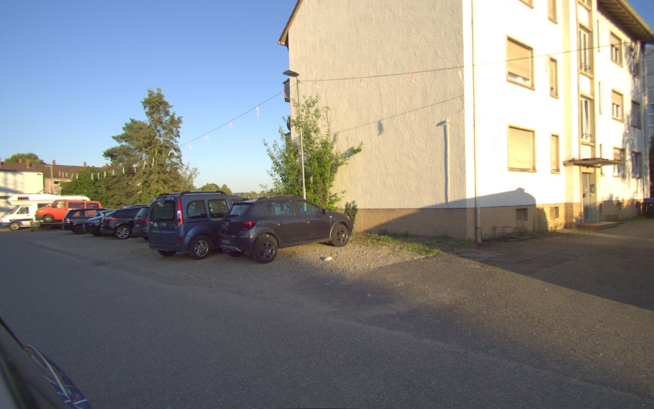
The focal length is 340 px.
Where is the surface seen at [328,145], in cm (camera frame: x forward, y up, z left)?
(1361, 226, -28)

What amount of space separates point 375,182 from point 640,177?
1669 centimetres

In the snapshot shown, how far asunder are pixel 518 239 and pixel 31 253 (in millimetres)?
16429

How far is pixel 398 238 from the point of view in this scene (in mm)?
10713

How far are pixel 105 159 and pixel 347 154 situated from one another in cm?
6006

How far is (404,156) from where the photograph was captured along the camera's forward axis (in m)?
11.3

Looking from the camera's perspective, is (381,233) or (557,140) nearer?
(381,233)

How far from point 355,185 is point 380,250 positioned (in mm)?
4822

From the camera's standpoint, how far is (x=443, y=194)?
1007 cm

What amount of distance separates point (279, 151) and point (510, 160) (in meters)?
8.26

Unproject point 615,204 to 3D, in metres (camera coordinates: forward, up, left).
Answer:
(16.27, -0.04, -14.05)

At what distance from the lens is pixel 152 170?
168 ft

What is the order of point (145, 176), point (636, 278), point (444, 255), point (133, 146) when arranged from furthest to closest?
point (133, 146) → point (145, 176) → point (444, 255) → point (636, 278)

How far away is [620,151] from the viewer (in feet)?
56.1

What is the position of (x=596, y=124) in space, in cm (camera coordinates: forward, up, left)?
(1410, 319, -1140)

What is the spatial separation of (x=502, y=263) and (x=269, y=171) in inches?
395

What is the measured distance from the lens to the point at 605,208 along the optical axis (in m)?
15.6

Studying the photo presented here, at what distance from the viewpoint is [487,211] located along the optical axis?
1001 cm

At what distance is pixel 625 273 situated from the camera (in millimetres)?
5785

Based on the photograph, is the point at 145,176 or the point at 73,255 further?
the point at 145,176

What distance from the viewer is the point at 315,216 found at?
9367 mm

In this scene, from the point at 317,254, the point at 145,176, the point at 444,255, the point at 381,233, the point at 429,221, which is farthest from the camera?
the point at 145,176

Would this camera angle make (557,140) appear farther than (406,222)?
Yes
